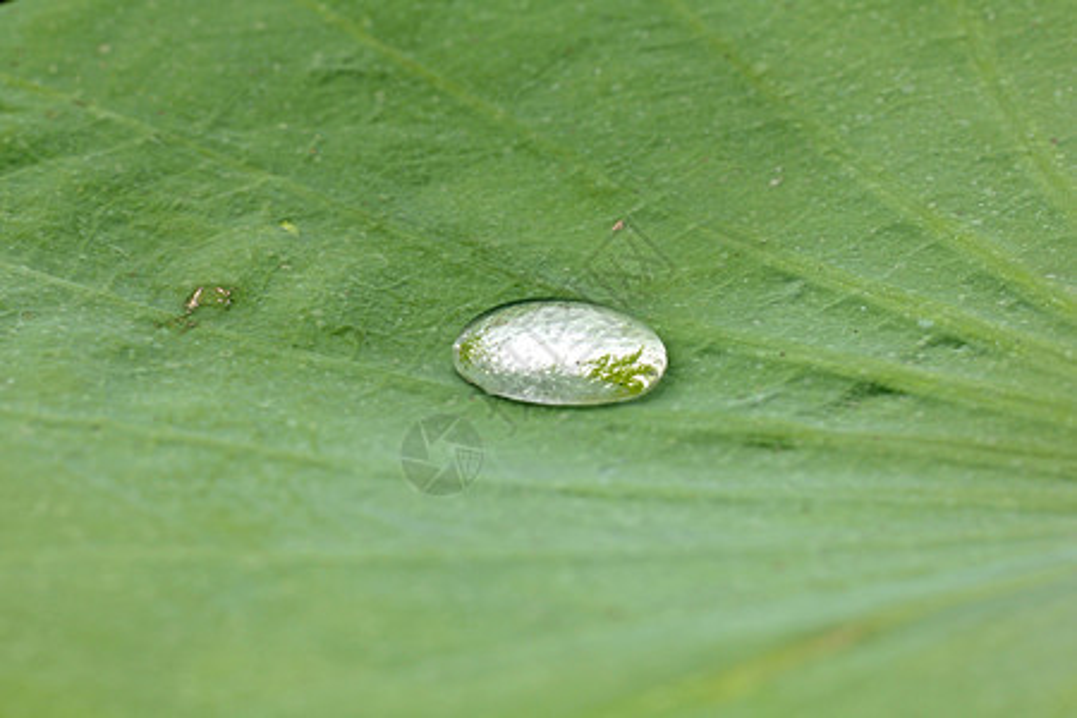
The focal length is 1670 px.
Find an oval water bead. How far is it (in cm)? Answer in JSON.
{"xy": [561, 353], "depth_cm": 15.0}
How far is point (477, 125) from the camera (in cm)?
16.2
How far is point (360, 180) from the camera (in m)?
0.160
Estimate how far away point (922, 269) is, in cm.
15.5
